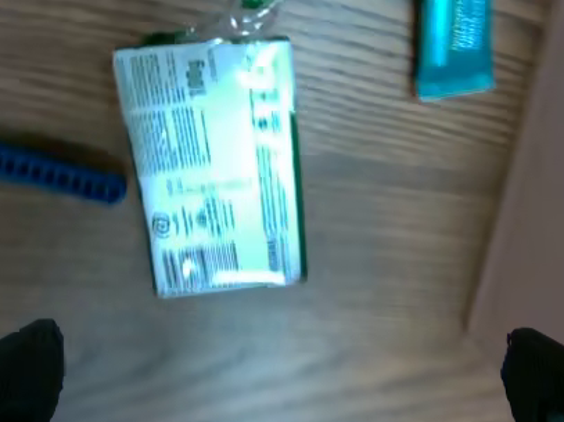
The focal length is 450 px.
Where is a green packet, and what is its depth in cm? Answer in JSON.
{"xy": [456, 67], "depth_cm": 17.3}
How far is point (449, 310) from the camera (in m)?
0.211
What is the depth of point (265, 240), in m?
0.157
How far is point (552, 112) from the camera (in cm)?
17.7
